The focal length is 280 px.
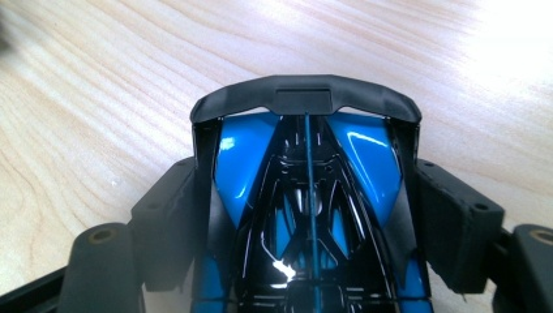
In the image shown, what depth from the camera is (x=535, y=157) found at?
0.114 metres

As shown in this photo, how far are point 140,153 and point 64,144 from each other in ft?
0.113

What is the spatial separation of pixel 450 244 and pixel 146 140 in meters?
0.114

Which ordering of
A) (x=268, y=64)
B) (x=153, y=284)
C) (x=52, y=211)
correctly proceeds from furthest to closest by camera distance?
1. (x=268, y=64)
2. (x=52, y=211)
3. (x=153, y=284)

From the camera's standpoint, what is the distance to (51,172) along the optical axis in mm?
115

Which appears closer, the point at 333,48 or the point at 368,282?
the point at 368,282

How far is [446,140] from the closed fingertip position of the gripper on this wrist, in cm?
6.4

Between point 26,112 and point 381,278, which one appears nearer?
point 381,278

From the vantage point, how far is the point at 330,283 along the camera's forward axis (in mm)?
67

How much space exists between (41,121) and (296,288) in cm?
13.3

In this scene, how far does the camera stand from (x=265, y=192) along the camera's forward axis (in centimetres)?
7.3

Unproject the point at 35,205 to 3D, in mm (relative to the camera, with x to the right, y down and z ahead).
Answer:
(-93, 19, 109)

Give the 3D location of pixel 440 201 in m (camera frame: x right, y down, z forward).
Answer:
(0.041, 0.011, 0.070)

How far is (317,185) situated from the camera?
0.237 ft

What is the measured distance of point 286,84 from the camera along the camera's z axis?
0.256 feet

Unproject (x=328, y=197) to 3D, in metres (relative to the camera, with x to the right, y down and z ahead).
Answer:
(0.013, 0.010, 0.072)

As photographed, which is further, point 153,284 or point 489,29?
point 489,29

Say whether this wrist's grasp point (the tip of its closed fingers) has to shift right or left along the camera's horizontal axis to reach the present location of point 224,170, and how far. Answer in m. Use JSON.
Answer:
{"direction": "left", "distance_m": 0.022}

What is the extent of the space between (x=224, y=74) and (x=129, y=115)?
4.7cm

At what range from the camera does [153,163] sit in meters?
0.116

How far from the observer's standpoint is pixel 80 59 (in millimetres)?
141

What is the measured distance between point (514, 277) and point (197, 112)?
0.267 ft

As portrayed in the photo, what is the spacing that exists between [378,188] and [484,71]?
106 mm

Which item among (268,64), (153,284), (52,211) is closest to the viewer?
(153,284)

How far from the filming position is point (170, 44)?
0.470 ft

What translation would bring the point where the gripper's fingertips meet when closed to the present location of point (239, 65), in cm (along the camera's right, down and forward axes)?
(-2.7, -5.0, 2.4)

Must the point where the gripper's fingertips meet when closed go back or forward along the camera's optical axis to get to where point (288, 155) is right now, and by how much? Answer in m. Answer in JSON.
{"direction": "back", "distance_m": 0.038}
